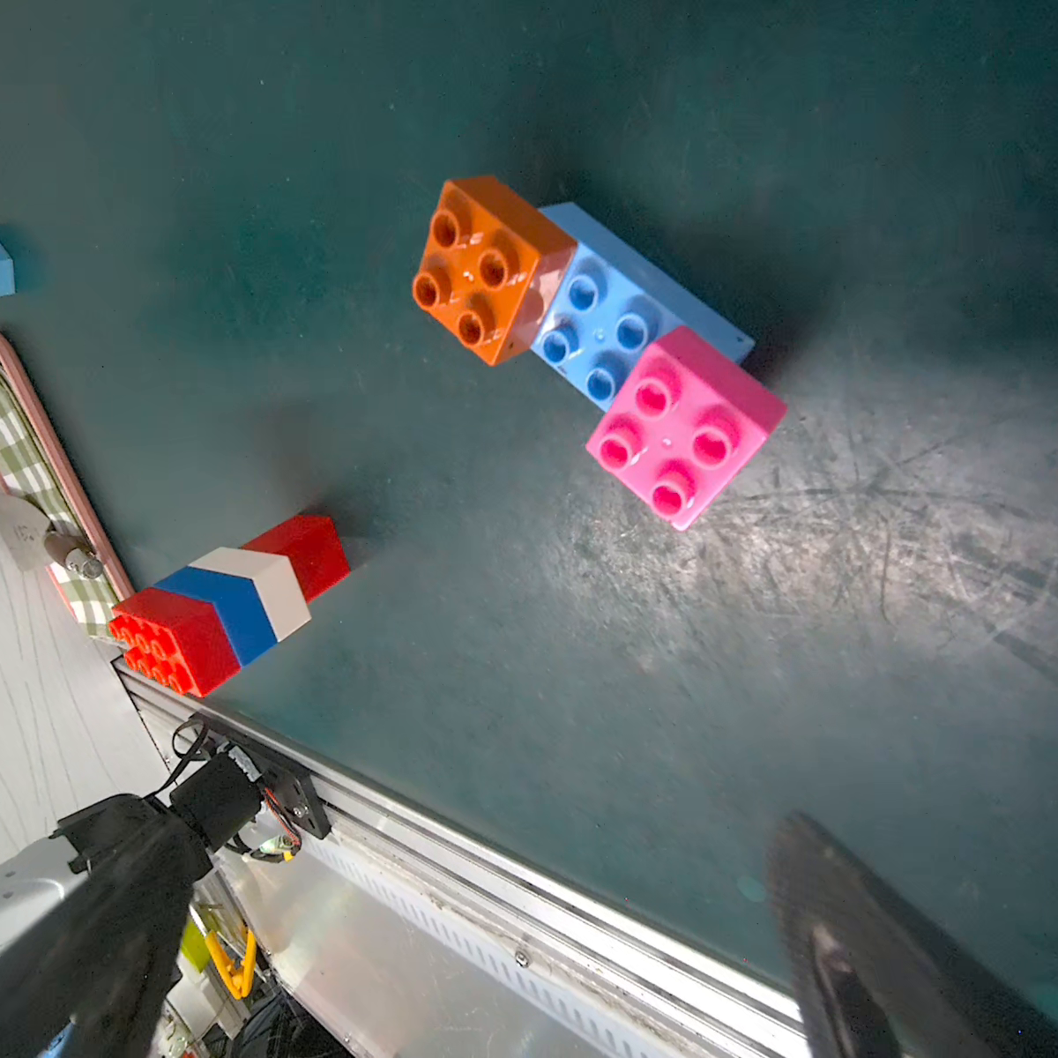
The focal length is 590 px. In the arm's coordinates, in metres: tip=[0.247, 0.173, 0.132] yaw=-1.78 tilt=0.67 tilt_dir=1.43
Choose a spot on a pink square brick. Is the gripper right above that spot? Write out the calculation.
Pink square brick: pixel (695, 416)
Spot straight below the gripper: (718, 531)
Error right in the picture: about -0.001 m
Error up in the picture: about 0.045 m
Picture right, in the arm's axes = (cos(yaw), sin(yaw)) = (cos(-1.78), sin(-1.78)) = (-0.208, -0.978)
Picture up, in the arm's axes = (-sin(yaw), cos(yaw)) = (0.978, -0.208)
Move = error right * picture right + error up * picture up = -0.001 * (-0.208, -0.978) + 0.045 * (0.978, -0.208) = (0.044, -0.008) m
Target = tip + move = (0.247, 0.173) + (0.044, -0.008) = (0.291, 0.165) m
Length of the move = sqrt(0.044^2 + (-0.008)^2) = 0.045 m
Lined up (within 0.02 m)? 0.045 >= 0.02, so no
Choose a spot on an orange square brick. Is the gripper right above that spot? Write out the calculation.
Orange square brick: pixel (495, 258)
Spot straight below the gripper: (718, 531)
Error right in the picture: about -0.055 m
Error up in the picture: about 0.072 m
Picture right, in the arm's axes = (cos(yaw), sin(yaw)) = (cos(-1.78), sin(-1.78)) = (-0.208, -0.978)
Picture up, in the arm's axes = (-sin(yaw), cos(yaw)) = (0.978, -0.208)
Move = error right * picture right + error up * picture up = -0.055 * (-0.208, -0.978) + 0.072 * (0.978, -0.208) = (0.082, 0.039) m
Target = tip + move = (0.247, 0.173) + (0.082, 0.039) = (0.329, 0.212) m
Length of the move = sqrt(0.082^2 + 0.039^2) = 0.091 m
Lined up (within 0.02 m)? 0.091 >= 0.02, so no
